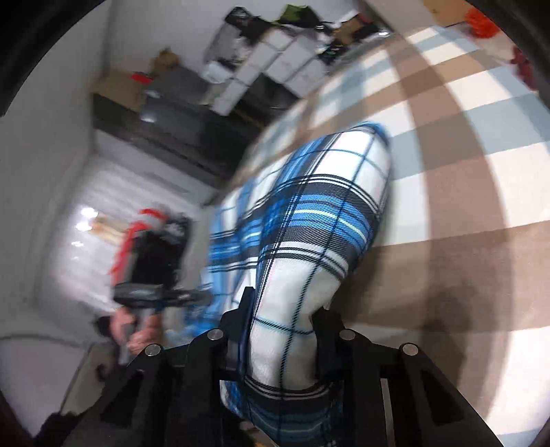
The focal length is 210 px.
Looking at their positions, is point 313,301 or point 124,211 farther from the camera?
point 124,211

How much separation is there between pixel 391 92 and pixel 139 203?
3.33 m

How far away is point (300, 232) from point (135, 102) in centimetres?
260.8

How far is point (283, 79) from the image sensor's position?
3.958 feet

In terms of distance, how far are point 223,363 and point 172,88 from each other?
2.17m

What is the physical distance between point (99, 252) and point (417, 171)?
3.54 m

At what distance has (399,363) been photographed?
6.4cm

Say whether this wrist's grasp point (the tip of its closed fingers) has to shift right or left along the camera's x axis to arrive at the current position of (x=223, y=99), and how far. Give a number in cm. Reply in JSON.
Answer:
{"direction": "left", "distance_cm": 47.2}

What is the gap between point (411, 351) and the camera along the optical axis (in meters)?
0.07

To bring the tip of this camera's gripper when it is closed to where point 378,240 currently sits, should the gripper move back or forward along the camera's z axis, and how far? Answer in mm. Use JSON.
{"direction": "forward", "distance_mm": 45}

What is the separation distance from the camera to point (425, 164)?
0.506 feet

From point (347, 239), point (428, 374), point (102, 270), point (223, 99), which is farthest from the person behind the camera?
point (102, 270)

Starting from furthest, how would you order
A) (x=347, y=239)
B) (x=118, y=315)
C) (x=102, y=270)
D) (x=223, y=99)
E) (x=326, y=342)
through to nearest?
(x=102, y=270)
(x=223, y=99)
(x=118, y=315)
(x=347, y=239)
(x=326, y=342)

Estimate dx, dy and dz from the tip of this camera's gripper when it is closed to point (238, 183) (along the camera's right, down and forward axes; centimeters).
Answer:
(-13.3, -20.6, 50.1)

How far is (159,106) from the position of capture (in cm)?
147.3

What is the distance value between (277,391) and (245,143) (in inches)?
79.92

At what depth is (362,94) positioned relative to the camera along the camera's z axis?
0.28 meters

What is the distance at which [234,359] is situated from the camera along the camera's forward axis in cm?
7.4

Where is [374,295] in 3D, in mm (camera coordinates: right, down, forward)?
(77, 47, 157)

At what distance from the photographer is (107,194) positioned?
2.34 m

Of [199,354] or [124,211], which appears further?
[124,211]

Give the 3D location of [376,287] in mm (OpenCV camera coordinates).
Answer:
(79, 41, 158)

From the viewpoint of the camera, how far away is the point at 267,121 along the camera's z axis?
68.95 inches

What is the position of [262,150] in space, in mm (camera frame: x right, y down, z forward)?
(-54, -256, 576)

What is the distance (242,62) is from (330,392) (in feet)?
5.65

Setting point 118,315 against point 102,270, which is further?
point 102,270

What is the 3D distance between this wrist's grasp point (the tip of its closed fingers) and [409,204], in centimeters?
13.3
